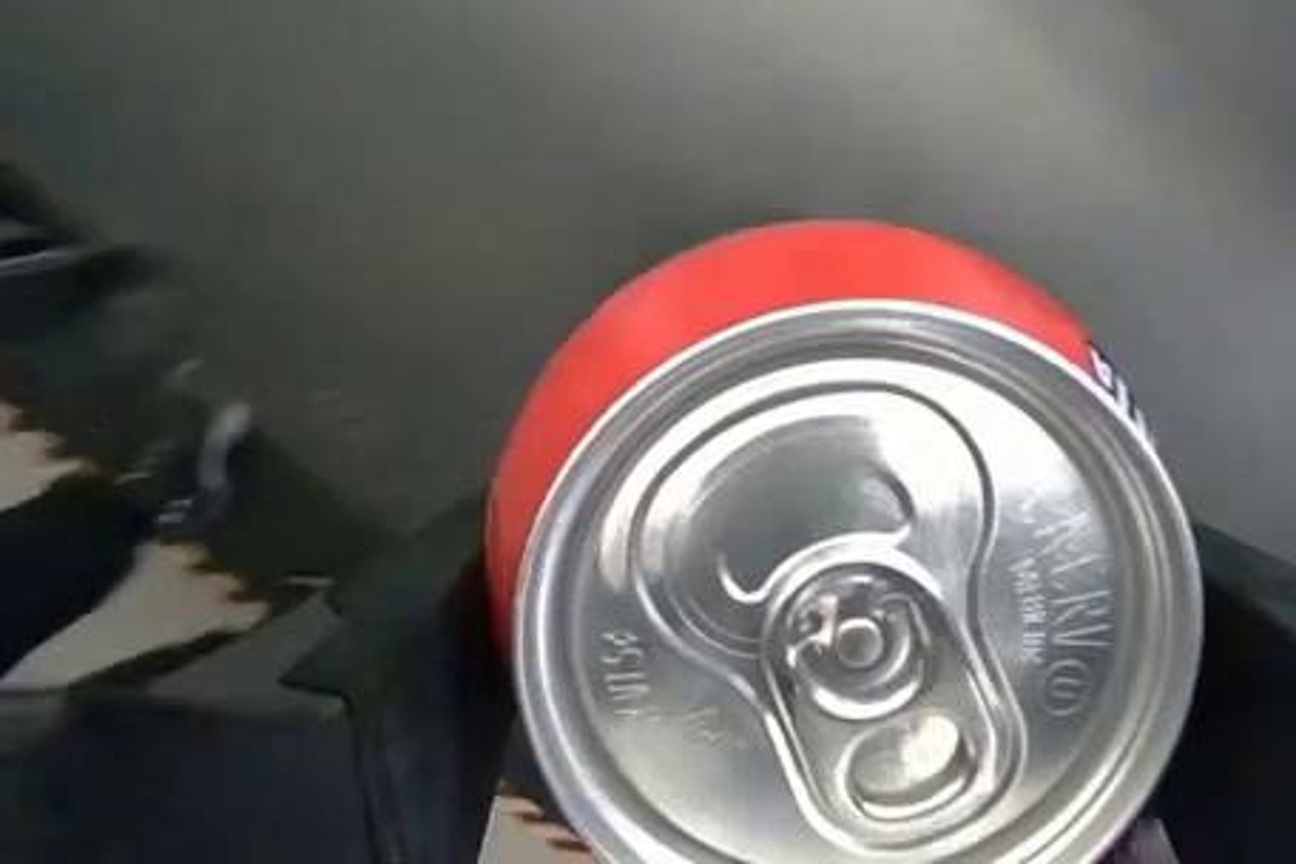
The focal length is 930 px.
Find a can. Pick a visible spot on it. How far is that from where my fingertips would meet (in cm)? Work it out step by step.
Where the fingertips would meet: at (818, 514), depth ≈ 10.9 cm
Can: at (845, 578), depth ≈ 8.0 cm
Ahead = object depth − fingertip depth = 8.0 − 10.9 = -2.9 cm
Right of the fingertips ≈ 0.0 cm
Down from the fingertips ≈ 0.1 cm
Straight-line distance = √(ahead² + right² + down²) = √((-2.9)² + 0.0² + 0.1²) = 2.9 cm
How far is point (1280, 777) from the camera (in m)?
0.07
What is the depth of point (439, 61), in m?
0.23
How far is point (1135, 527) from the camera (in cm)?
8.1
